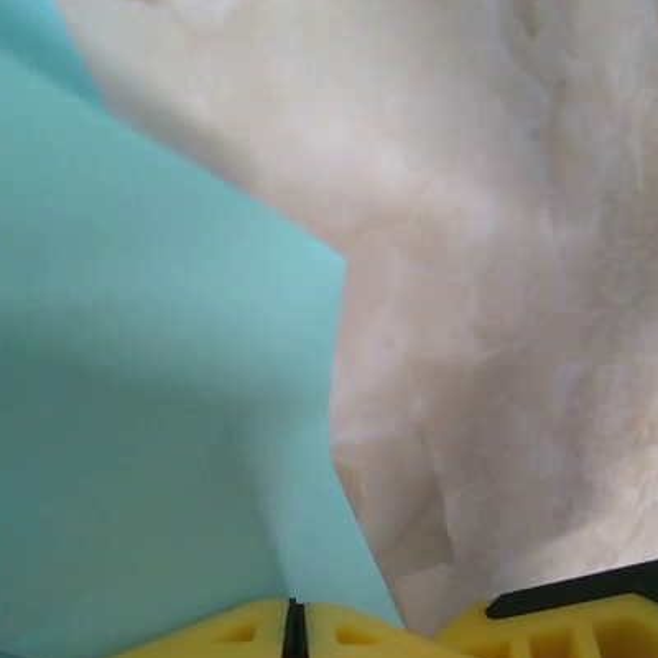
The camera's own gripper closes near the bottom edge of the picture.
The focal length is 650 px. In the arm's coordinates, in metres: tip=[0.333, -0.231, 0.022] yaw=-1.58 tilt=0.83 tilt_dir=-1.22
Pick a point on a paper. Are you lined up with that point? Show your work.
Paper: at (23, 324)
Going straight down, the gripper lands at: (264, 615)
Error right in the picture: about -0.033 m
Error up in the picture: about 0.047 m
Picture right, in the arm's axes = (cos(yaw), sin(yaw)) = (cos(-1.58), sin(-1.58)) = (-0.009, -1.000)
Picture up, in the arm's axes = (-sin(yaw), cos(yaw)) = (1.000, -0.009)
Move = error right * picture right + error up * picture up = -0.033 * (-0.009, -1.000) + 0.047 * (1.000, -0.009) = (0.047, 0.033) m
Target = tip + move = (0.333, -0.231) + (0.047, 0.033) = (0.380, -0.198) m
Length of the move = sqrt(0.047^2 + 0.033^2) = 0.057 m
Lined up (within 0.02 m)? 0.057 >= 0.02, so no
